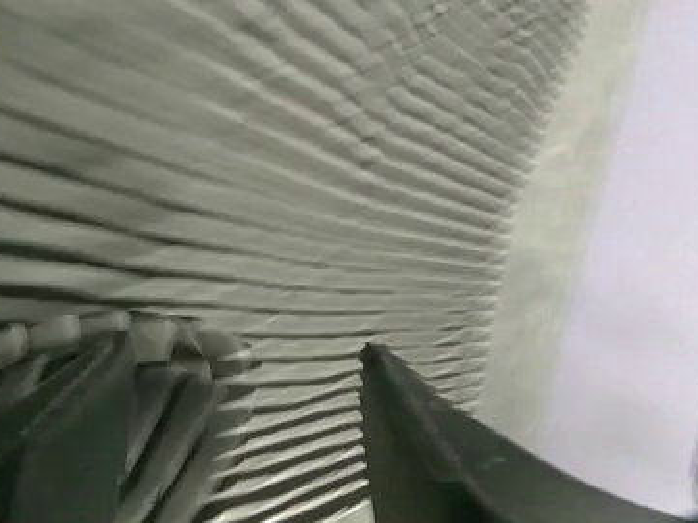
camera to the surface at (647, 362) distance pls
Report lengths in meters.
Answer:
0.788m.
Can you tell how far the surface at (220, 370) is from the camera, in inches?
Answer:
9.6in.
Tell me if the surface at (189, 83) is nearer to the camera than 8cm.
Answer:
No.
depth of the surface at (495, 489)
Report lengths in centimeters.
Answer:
7.9cm.
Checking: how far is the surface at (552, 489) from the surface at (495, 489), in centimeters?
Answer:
0.7cm.
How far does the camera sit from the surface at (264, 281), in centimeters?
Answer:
26.5cm.
